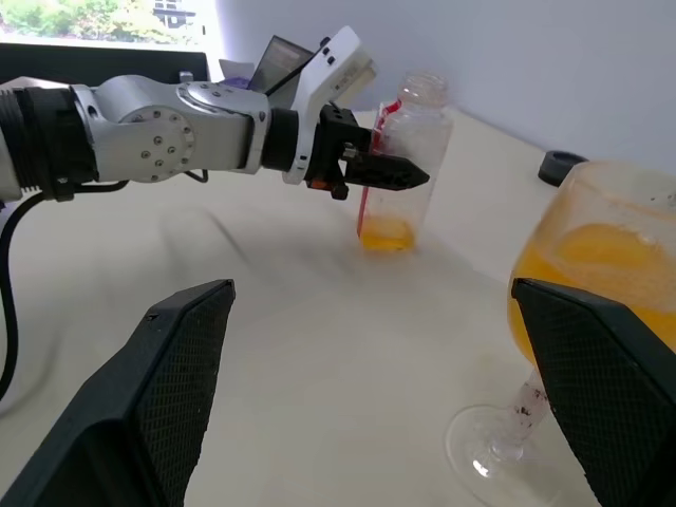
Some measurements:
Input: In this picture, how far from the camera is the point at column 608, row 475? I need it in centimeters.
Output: ~6.9 centimeters
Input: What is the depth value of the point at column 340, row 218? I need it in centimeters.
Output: ~45.9 centimeters
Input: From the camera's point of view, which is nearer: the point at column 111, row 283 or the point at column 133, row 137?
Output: the point at column 133, row 137
